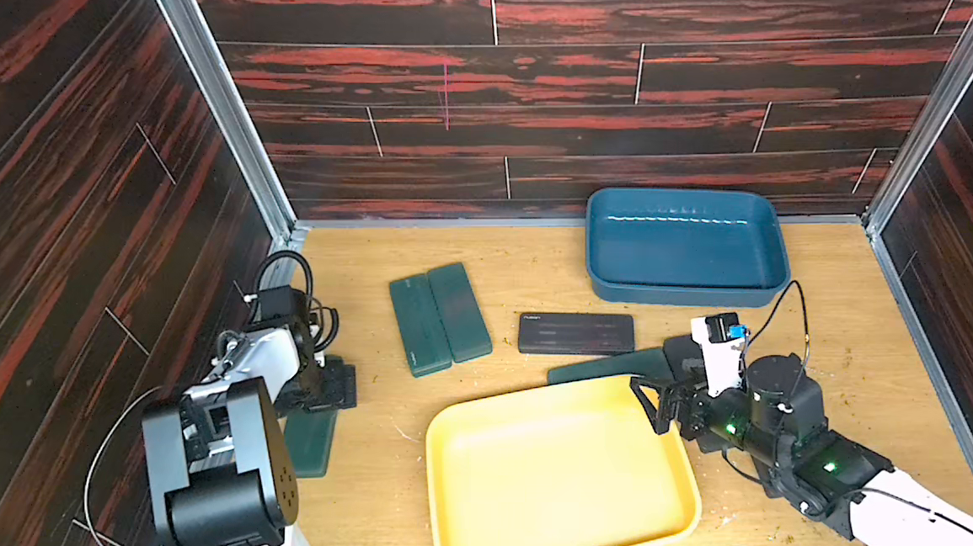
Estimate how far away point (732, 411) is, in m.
0.686
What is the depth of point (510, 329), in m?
1.066
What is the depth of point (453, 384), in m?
1.008
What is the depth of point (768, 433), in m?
0.628
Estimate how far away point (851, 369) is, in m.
1.014
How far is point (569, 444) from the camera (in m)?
0.917
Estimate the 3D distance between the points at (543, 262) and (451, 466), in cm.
42.4
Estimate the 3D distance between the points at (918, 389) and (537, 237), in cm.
70.6
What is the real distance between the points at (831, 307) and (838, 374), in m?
0.139
